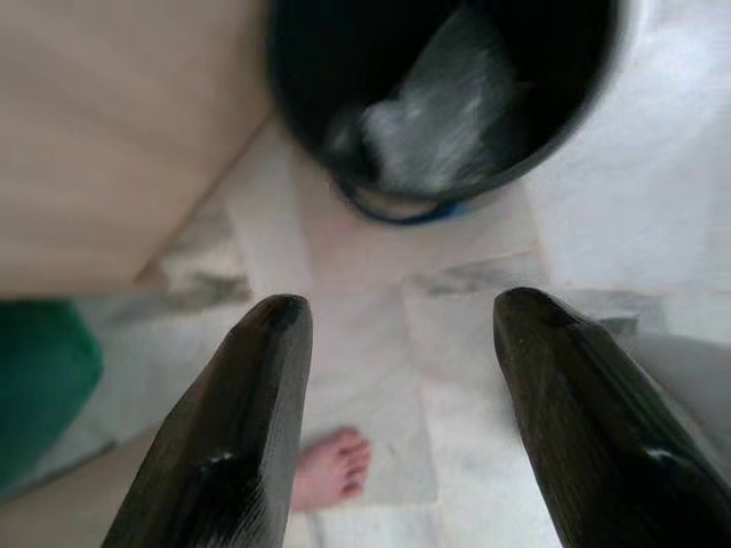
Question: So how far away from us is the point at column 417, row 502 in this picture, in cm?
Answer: 63.7 centimeters

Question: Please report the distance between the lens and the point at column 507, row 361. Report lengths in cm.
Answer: 9.7 centimeters

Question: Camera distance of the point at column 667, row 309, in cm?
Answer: 56.7 centimeters

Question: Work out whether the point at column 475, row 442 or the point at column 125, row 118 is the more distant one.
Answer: The point at column 475, row 442

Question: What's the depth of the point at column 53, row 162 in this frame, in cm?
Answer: 39.5 centimeters

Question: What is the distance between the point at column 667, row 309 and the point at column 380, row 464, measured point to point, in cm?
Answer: 42.6 centimeters

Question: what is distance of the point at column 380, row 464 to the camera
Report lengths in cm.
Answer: 65.4 centimeters

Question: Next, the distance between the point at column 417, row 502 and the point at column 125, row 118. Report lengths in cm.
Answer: 58.3 centimeters

